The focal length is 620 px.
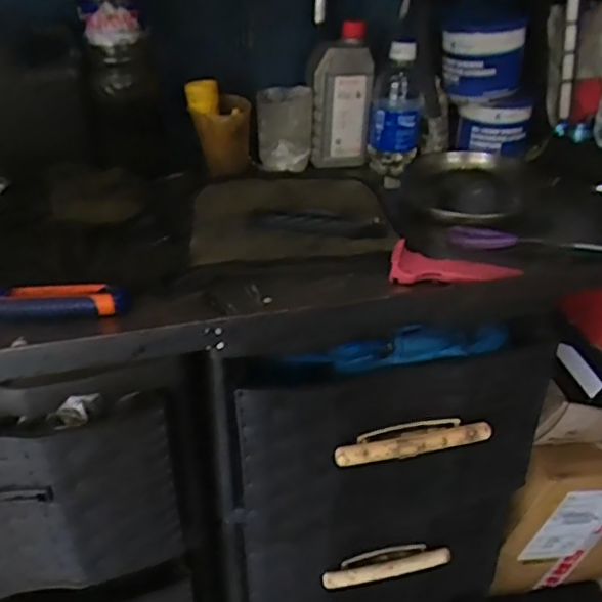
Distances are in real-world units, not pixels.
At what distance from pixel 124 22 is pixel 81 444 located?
0.433m

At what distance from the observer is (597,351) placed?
0.775 m

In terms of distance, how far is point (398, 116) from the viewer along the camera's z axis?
0.779 meters

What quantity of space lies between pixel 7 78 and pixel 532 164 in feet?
2.116

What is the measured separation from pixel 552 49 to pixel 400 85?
0.220 m

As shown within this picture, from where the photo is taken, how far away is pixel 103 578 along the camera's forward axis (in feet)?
1.891

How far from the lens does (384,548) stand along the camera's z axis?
671mm

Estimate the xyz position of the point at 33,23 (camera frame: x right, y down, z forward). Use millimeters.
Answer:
(-290, -301, 676)

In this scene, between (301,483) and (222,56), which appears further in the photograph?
(222,56)

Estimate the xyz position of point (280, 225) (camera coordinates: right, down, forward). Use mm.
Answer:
(-22, -77, 643)

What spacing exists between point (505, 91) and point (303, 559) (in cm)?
57.7

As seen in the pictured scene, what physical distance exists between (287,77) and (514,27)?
28.7 cm

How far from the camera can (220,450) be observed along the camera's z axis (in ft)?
1.937

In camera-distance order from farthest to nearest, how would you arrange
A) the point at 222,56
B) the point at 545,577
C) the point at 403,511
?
the point at 545,577, the point at 222,56, the point at 403,511

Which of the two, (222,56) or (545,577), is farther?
(545,577)

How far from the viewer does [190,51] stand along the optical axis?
75.5 cm

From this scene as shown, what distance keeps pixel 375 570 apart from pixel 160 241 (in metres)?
0.411

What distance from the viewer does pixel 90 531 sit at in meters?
0.544

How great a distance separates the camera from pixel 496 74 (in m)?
0.749

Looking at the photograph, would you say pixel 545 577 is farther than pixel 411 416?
Yes

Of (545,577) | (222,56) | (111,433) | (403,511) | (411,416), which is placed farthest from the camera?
(545,577)

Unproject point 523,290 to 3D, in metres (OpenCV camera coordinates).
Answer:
(0.202, -0.010, 0.568)

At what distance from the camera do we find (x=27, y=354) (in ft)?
1.488
